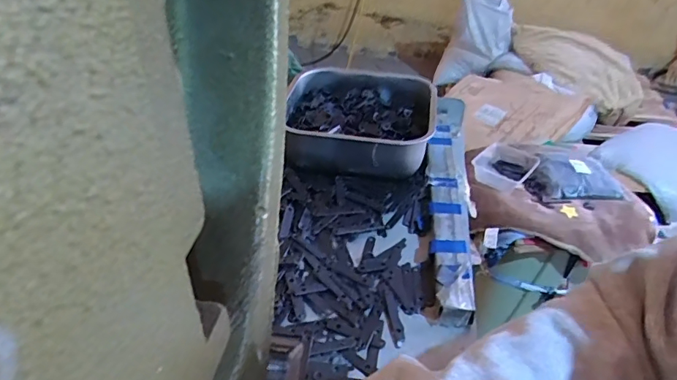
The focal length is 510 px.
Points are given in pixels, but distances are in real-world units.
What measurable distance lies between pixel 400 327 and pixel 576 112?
1.862 meters

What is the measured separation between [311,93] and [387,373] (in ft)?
1.501

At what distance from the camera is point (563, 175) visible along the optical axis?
1075 millimetres

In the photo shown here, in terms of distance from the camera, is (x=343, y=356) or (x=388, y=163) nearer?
(x=343, y=356)

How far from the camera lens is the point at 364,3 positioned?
8.892ft

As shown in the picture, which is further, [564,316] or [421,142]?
[421,142]

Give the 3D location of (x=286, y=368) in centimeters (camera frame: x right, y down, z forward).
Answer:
(-1.6, 5.6, 16.1)

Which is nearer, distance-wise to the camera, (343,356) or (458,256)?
(343,356)

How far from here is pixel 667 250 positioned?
313 millimetres

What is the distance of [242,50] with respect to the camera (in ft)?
0.469

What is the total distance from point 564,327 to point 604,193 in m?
0.854

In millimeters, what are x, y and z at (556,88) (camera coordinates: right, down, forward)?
(882, -414, 2070)

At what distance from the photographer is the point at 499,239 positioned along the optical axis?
985mm

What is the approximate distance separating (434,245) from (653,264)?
0.191 metres

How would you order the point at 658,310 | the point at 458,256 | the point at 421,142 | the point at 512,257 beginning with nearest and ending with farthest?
the point at 658,310
the point at 458,256
the point at 421,142
the point at 512,257

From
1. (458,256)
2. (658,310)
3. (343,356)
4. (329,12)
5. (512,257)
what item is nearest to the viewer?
(658,310)

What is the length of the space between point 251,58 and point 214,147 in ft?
0.091

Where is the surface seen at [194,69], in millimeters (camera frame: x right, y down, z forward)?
(-41, -35, 146)

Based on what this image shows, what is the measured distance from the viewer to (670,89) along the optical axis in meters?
2.467

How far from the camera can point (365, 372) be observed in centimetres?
38.4

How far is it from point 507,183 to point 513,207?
6.3cm

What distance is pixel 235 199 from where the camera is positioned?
14.9 centimetres

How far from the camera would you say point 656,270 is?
0.304 meters
